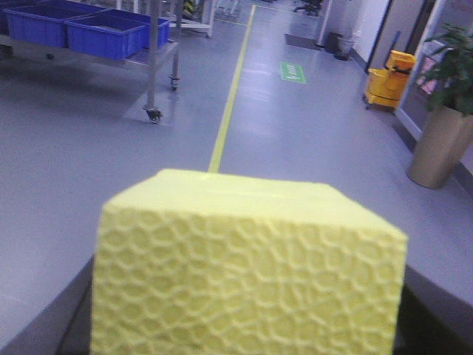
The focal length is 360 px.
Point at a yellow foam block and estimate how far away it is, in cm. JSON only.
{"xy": [247, 265], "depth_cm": 7.2}
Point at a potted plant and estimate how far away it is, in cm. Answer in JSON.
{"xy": [443, 111], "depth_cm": 217.3}
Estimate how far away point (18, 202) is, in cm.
159.2
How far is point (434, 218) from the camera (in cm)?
198.9
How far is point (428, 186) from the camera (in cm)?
227.8
